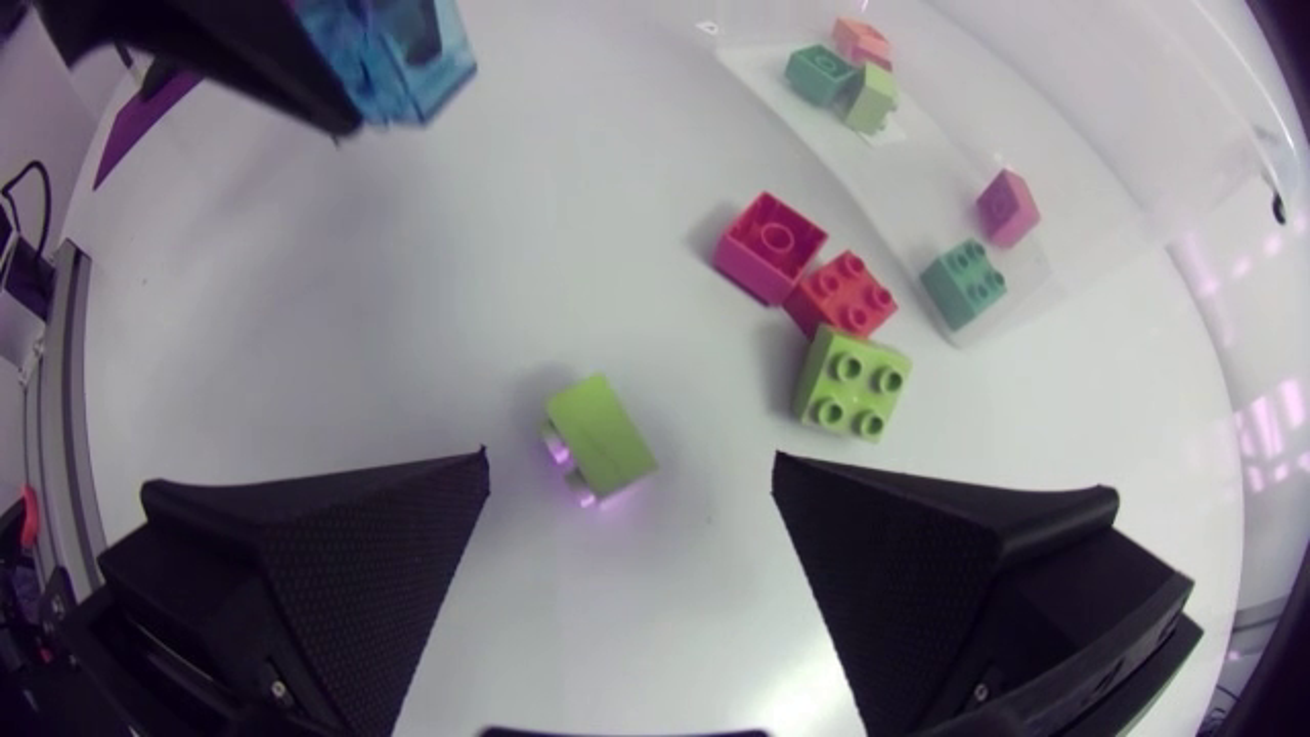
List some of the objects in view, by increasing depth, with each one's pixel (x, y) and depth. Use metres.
1. lime green toy block: [586, 430], 0.123 m
2. lime green toy block: [852, 385], 0.138 m
3. red toy block: [844, 295], 0.160 m
4. lime green toy block: [963, 283], 0.162 m
5. pink toy block: [768, 248], 0.163 m
6. lime green toy block: [875, 97], 0.203 m
7. lime green toy block: [821, 76], 0.215 m

